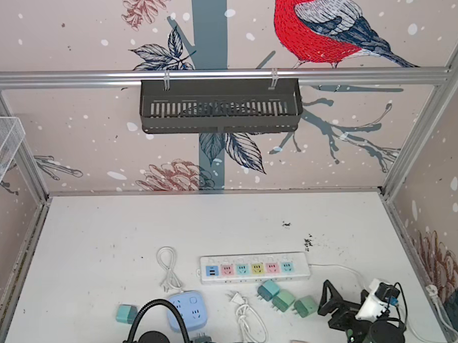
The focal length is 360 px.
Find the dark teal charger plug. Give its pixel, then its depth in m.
(269, 288), 0.969 m
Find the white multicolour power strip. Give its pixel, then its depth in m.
(256, 268), 1.006 m
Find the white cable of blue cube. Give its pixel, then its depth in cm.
(166, 256), 106.5 cm
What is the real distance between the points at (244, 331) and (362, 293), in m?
0.294
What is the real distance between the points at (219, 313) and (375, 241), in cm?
53.7
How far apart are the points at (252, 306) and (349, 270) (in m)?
0.305
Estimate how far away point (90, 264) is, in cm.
105.7
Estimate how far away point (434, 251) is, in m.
1.026
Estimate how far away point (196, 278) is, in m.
1.015
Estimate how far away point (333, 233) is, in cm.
112.0
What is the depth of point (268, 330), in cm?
91.9
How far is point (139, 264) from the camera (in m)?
1.060
